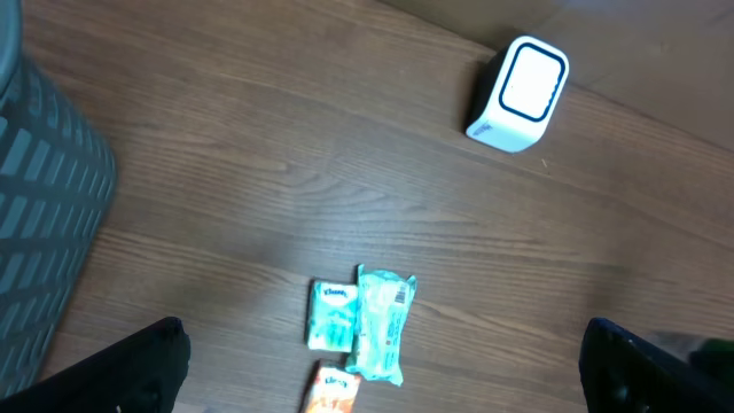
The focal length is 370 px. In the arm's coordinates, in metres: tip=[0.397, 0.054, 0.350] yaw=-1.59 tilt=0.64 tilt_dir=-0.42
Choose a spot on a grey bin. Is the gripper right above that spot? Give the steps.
Grey bin: at (57, 158)
Going straight down, the gripper lands at: (280, 270)
Gap right in the picture ≈ -0.166 m
Gap up in the picture ≈ 0.084 m
Picture right, in the arm's axes = (cos(yaw), sin(yaw)) = (cos(-1.59), sin(-1.59)) = (-0.019, -1.000)
Picture up, in the arm's axes = (-sin(yaw), cos(yaw)) = (1.000, -0.019)
Move = gap right * picture right + gap up * picture up = -0.166 * (-0.019, -1.000) + 0.084 * (1.000, -0.019) = (0.087, 0.164) m
Goal = tip + move = (0.397, 0.054) + (0.087, 0.164) = (0.484, 0.218) m
Distance to move = sqrt(0.087^2 + 0.164^2) = 0.186 m
Lined up (within 0.02 m)? 0.186 >= 0.02, so no
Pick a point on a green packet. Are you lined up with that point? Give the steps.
Green packet: at (385, 290)
Going straight down, the gripper lands at: (280, 270)
Gap right in the picture ≈ 0.121 m
Gap up in the picture ≈ -0.023 m
Picture right, in the arm's axes = (cos(yaw), sin(yaw)) = (cos(-1.59), sin(-1.59)) = (-0.019, -1.000)
Picture up, in the arm's axes = (-sin(yaw), cos(yaw)) = (1.000, -0.019)
Move = gap right * picture right + gap up * picture up = 0.121 * (-0.019, -1.000) + (-0.023) * (1.000, -0.019) = (-0.025, -0.121) m
Goal = tip + move = (0.397, 0.054) + (-0.025, -0.121) = (0.372, -0.067) m
Distance to move = sqrt((-0.025)^2 + (-0.121)^2) = 0.124 m
Lined up (within 0.02 m)? 0.124 >= 0.02, so no
